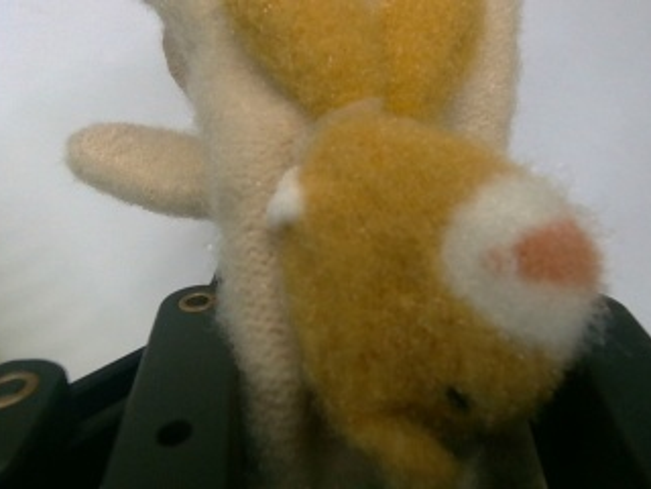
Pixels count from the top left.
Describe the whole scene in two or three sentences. A fuzzy, golden-yellow animal figure with a white muzzle and a pinkish nose is in the foreground, together with cream-coloured knitted fabric that has a rounded finger-like part sticking out to the left. Dark gripper parts with round holes and brass-coloured rings show along the bottom. The background is a plain pale surface.
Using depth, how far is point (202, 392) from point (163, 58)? About 218 millimeters.
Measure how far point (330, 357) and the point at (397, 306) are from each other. About 13 millimeters.
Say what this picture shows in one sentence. It is a close-up of a soft yellow and cream animal toy or puppet at a dark gripper, against a plain whitish background.
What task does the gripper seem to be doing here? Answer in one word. Grasping
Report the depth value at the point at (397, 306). About 61 millimeters.
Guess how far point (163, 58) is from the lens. About 232 millimeters.
